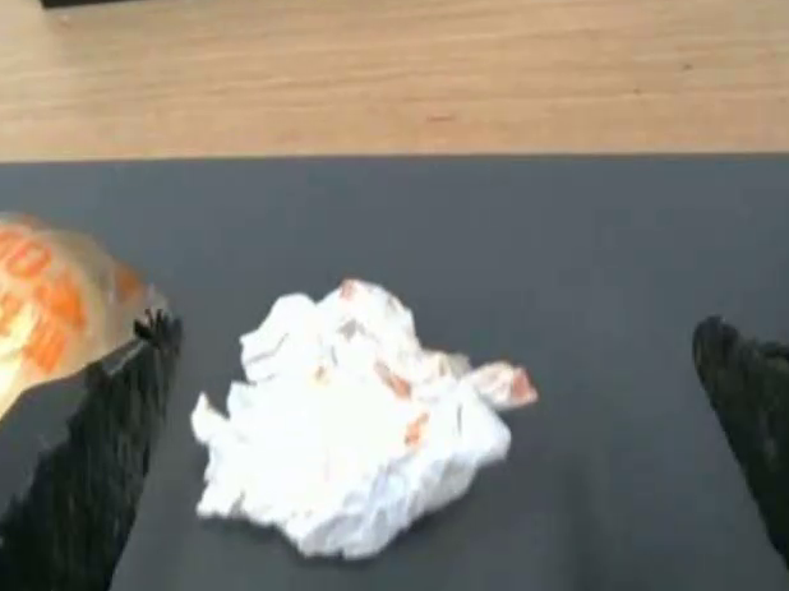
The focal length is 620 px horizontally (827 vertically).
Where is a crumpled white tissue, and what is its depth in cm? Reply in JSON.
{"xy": [358, 418], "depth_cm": 15.5}
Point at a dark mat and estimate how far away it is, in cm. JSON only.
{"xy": [566, 248], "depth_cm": 21.2}
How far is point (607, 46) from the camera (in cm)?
28.3
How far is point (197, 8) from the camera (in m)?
0.363
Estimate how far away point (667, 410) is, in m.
0.174
